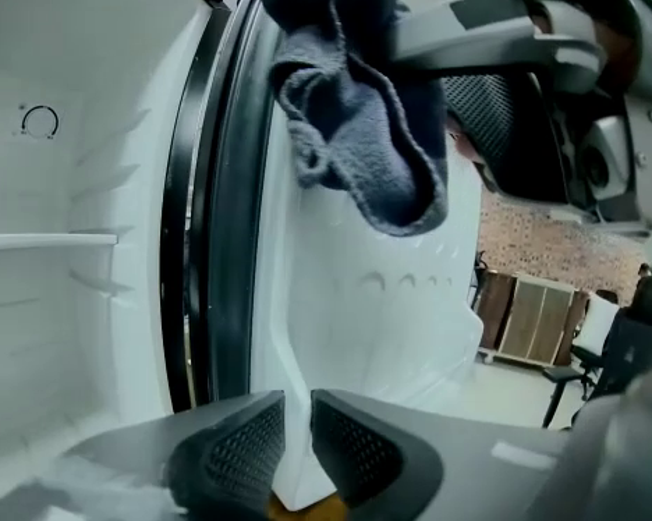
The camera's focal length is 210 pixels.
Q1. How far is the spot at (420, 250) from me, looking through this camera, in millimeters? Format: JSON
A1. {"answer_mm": 237}

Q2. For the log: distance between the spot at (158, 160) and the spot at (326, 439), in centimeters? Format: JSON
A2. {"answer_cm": 18.8}

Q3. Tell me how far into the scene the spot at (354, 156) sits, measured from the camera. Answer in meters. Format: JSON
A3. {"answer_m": 0.079}

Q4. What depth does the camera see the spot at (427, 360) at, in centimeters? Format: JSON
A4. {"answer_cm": 30.2}

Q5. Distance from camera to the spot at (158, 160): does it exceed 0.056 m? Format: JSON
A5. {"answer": true}

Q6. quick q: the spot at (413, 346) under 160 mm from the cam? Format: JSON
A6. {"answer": false}

